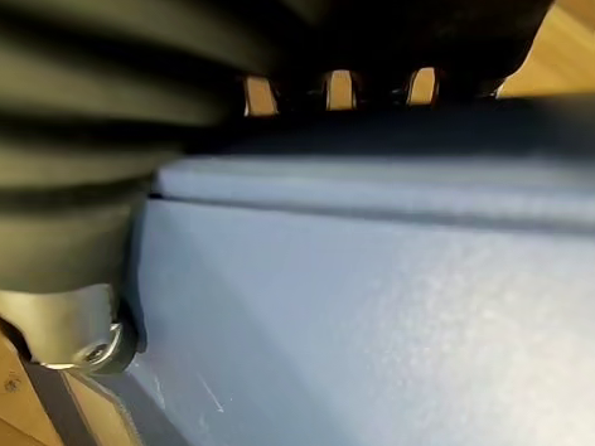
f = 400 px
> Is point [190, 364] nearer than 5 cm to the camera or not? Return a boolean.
false
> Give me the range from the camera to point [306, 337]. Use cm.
6.2 cm
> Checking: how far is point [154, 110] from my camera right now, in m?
0.066 m
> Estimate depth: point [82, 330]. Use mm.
79 mm
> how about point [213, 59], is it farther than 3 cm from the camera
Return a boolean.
true
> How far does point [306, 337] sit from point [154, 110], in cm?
4.4 cm
